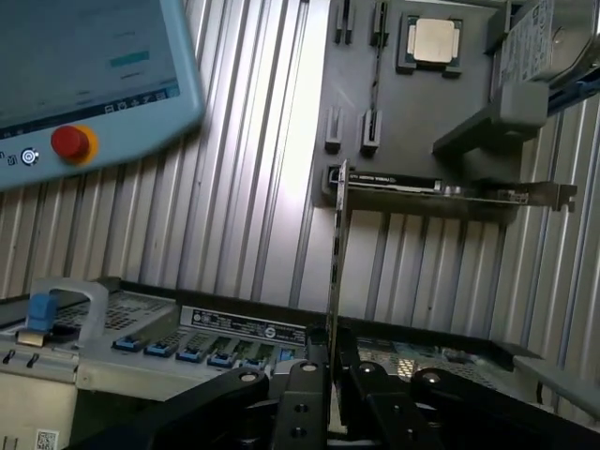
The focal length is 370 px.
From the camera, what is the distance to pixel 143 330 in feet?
0.917

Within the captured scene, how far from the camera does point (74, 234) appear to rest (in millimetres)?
377

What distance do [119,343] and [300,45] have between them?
1.060ft

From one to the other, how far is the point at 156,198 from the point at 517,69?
0.357m

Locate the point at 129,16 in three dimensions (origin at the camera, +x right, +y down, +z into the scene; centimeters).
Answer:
(-16.0, -20.2, 34.5)

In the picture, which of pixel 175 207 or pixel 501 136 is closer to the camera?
pixel 501 136

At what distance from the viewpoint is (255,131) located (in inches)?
14.89

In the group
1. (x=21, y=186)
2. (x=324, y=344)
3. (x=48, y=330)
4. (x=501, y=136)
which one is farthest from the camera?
(x=21, y=186)

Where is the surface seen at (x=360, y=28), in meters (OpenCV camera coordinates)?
(0.062, -0.204, 0.373)

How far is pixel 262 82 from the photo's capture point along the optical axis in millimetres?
379

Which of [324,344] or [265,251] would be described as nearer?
[324,344]

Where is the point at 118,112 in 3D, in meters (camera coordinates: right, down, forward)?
(-0.169, -0.110, 0.343)

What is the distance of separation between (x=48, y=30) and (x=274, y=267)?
0.317m

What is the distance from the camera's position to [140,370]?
0.686ft

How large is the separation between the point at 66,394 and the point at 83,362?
23mm

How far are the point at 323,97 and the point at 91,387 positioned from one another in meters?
0.312

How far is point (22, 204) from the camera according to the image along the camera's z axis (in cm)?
37.9

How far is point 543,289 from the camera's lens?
36.8cm

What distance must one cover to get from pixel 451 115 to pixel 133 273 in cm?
35.9

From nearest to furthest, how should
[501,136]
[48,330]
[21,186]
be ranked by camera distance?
1. [48,330]
2. [501,136]
3. [21,186]

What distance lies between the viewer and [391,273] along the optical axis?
1.227 feet

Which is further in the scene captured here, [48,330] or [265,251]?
[265,251]

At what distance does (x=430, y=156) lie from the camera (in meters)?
0.367
